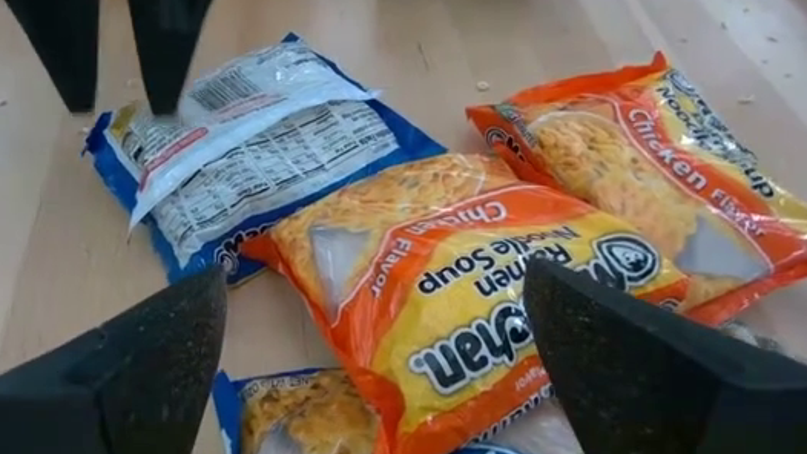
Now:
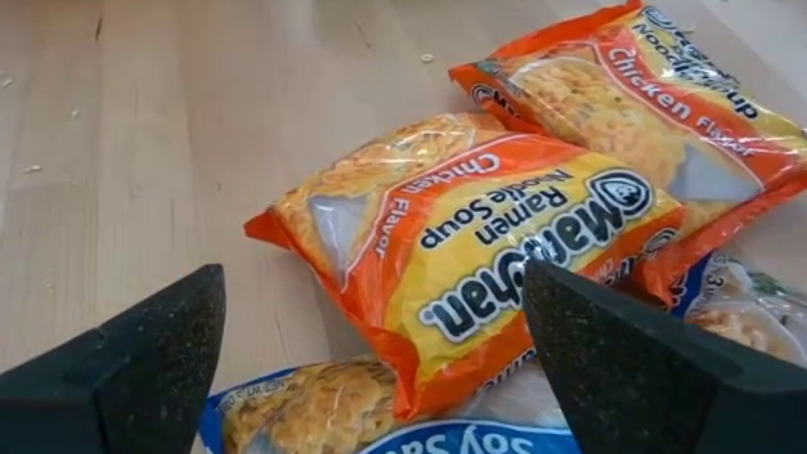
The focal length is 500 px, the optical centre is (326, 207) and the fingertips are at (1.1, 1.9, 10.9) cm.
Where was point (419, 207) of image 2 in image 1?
[420, 249]
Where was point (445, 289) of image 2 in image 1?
[439, 337]
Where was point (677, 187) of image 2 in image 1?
[685, 259]
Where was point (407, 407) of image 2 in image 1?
out of view
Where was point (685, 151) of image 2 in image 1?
[696, 222]
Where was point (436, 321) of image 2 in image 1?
[426, 370]
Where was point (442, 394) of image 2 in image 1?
[424, 448]
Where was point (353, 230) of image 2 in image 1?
[351, 265]
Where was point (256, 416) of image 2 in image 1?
[278, 407]
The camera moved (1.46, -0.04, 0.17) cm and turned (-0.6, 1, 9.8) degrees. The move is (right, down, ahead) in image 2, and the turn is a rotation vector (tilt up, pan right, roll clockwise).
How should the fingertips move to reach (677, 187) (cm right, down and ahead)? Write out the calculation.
Match in image 1: (685, 259)
Lens distortion: small
Without the rotation = (685, 259) rotated by (0.6, -1, -9.8) degrees = (675, 193)
Shift in y = 193 - 187 = 6 px, too small to triangulate
Depth ≈ 20.1 cm
Right of the camera ≈ 14.3 cm
Down from the camera ≈ -0.8 cm
From the fingertips = (right, down, depth) - fingertips = (14.3, -0.8, 20.1) - (1.1, 1.9, 10.9) = (13.2, -2.7, 9.2) cm
If I closed now, would that point be between the fingertips? no
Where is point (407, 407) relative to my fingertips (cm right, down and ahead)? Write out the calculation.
Match in image 1: out of view, so can't triangulate
Depth ≈ 13.9 cm
Right of the camera = (x - centre x) · depth / focal length = (407 - 326) · 13.9 / 500 = 2.3 cm
Down from the camera = (y - centre y) · depth / focal length = (407 - 207) · 13.9 / 500 = 5.6 cm
From the fingertips = (right, down, depth) - fingertips = (2.3, 5.6, 13.9) - (1.1, 1.9, 10.9) = (1.2, 3.7, 3.0) cm
If I closed now, would that point be between the fingertips? no
